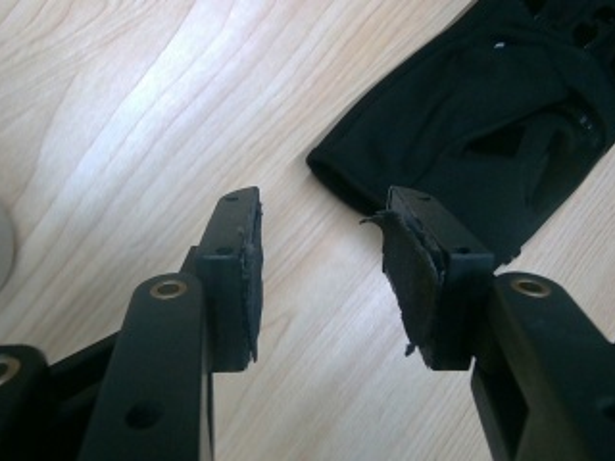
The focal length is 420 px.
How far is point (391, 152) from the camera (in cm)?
17.7
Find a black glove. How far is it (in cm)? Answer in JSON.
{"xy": [487, 125], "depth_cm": 18.8}
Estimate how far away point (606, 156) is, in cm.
21.4
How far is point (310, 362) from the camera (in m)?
0.170
